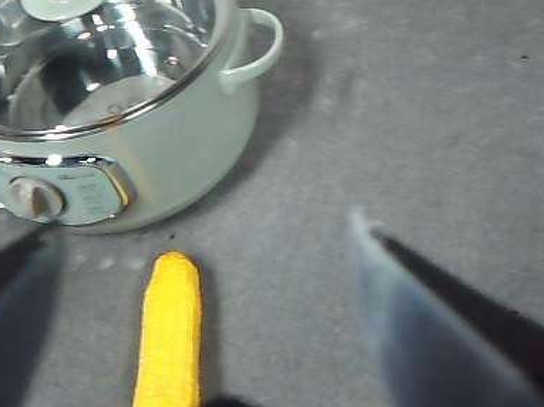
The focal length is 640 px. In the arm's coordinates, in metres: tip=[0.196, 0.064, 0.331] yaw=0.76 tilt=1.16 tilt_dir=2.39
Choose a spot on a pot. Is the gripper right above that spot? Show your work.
Pot: at (167, 148)
Where the gripper would land: below the image
Error right in the image ≈ -0.066 m
Error up in the image ≈ 0.227 m
Image right, in the arm's axes = (cos(yaw), sin(yaw)) = (cos(0.76), sin(0.76)) = (0.725, 0.689)
Image up, in the arm's axes = (-sin(yaw), cos(yaw)) = (-0.689, 0.725)
Move = error right × image right + error up × image up = -0.066 × (0.725, 0.689) + 0.227 × (-0.689, 0.725) = (-0.204, 0.119) m
New position = tip + move = (0.196, 0.064) + (-0.204, 0.119) = (-0.008, 0.183) m
Distance to move = √((-0.204)² + 0.119²) = 0.236 m
Lined up (within 0.02 m)? 0.236 ≥ 0.02, so no
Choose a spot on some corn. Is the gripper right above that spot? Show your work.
Corn: at (167, 347)
Where the gripper would land: below the image
Error right in the image ≈ -0.072 m
Error up in the image ≈ 0.116 m
Image right, in the arm's axes = (cos(yaw), sin(yaw)) = (cos(0.76), sin(0.76)) = (0.725, 0.689)
Image up, in the arm's axes = (-sin(yaw), cos(yaw)) = (-0.689, 0.725)
Move = error right × image right + error up × image up = -0.072 × (0.725, 0.689) + 0.116 × (-0.689, 0.725) = (-0.132, 0.034) m
New position = tip + move = (0.196, 0.064) + (-0.132, 0.034) = (0.064, 0.098) m
Distance to move = √((-0.132)² + 0.034²) = 0.136 m
Lined up (within 0.02 m)? 0.136 ≥ 0.02, so no
